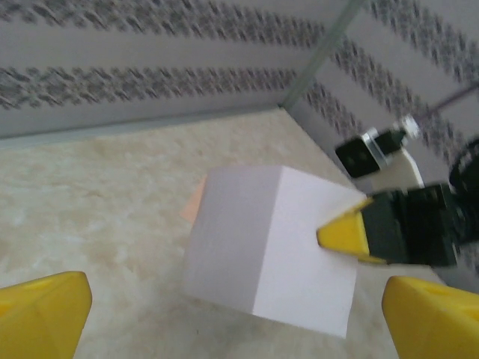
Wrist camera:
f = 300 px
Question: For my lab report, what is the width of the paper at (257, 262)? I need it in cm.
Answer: 15.6 centimeters.

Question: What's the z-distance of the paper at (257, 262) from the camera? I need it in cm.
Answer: 23.3 centimeters.

